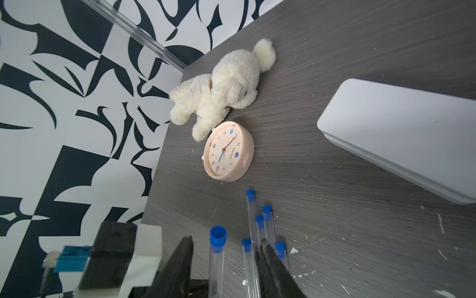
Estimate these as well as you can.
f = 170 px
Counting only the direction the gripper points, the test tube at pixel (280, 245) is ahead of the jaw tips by 0.100 meters.
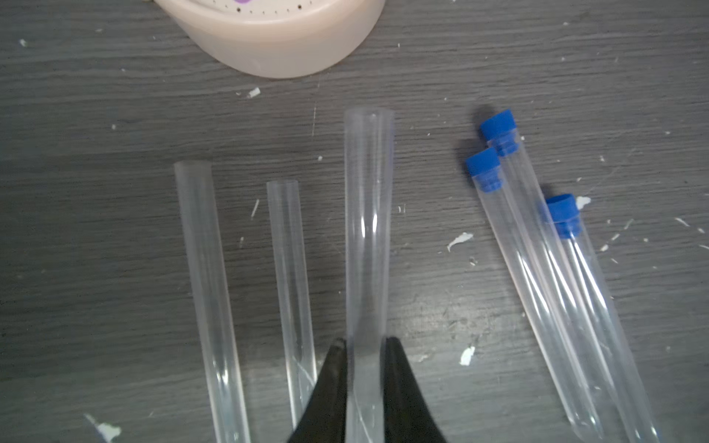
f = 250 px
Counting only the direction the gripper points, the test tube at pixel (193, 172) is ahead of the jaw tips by 0.062 meters.
